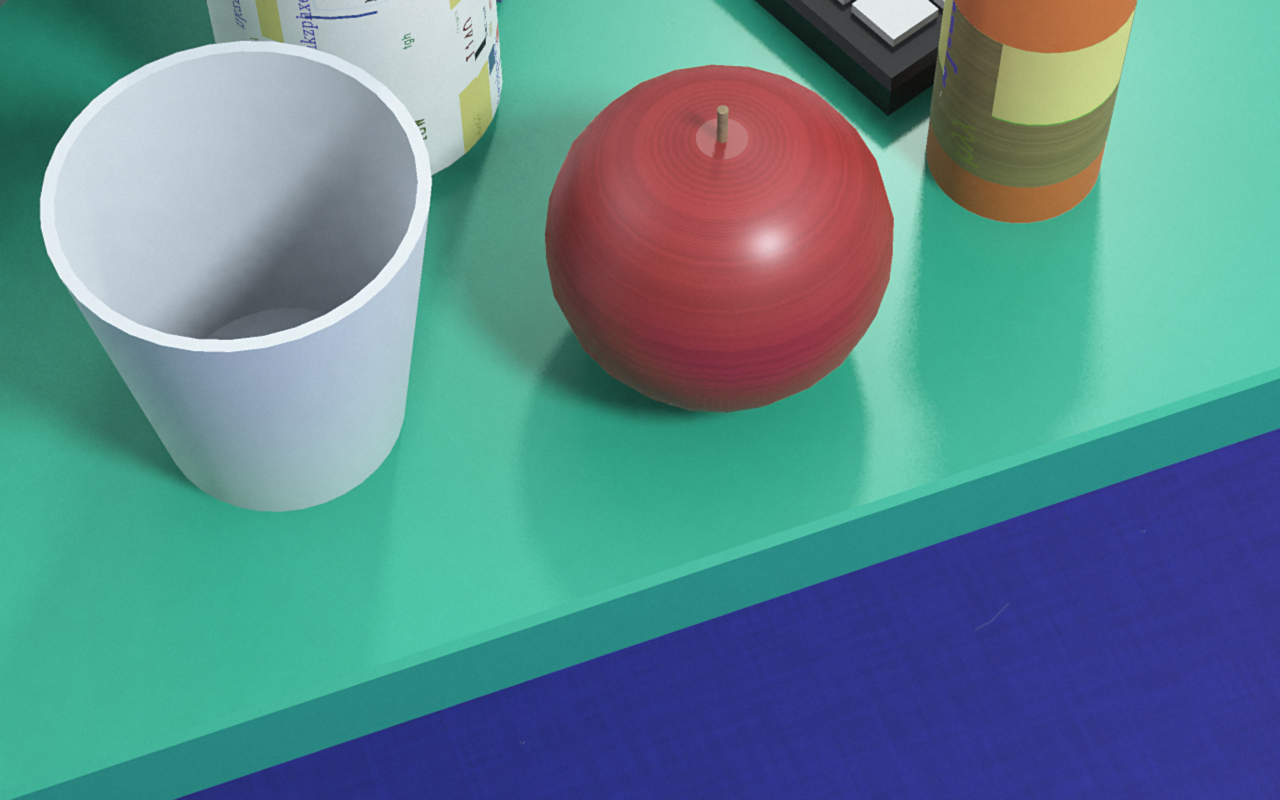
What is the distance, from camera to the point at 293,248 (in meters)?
0.652

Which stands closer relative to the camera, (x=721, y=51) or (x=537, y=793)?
(x=721, y=51)

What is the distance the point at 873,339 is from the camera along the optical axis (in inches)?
26.25

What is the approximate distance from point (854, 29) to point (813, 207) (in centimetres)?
11.6

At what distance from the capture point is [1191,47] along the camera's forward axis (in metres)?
0.717

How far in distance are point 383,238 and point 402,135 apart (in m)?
0.041

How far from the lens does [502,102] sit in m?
0.709

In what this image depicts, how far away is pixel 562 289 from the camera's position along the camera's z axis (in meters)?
0.623

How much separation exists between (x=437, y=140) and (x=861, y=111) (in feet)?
0.372

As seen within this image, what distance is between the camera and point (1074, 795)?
1298 mm

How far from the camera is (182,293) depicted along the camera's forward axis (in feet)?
2.128

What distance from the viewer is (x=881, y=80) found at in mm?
696

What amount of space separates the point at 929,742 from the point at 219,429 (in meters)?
0.770

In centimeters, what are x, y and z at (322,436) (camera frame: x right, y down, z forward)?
(-7.2, 0.8, 61.0)

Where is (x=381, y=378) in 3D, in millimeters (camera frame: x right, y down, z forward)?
(-58, -5, 607)

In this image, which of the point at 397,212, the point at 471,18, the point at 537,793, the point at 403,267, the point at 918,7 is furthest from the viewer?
the point at 537,793

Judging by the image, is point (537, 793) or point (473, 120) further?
point (537, 793)

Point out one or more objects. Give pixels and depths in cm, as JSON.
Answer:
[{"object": "cup", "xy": [249, 248], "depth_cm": 65.1}]
